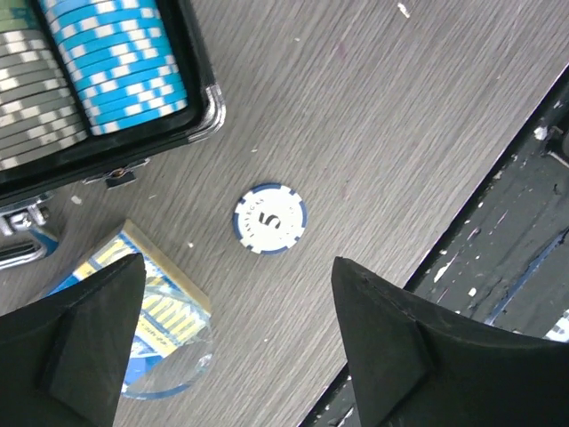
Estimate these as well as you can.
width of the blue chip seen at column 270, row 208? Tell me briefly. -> Around 4.0 cm across.
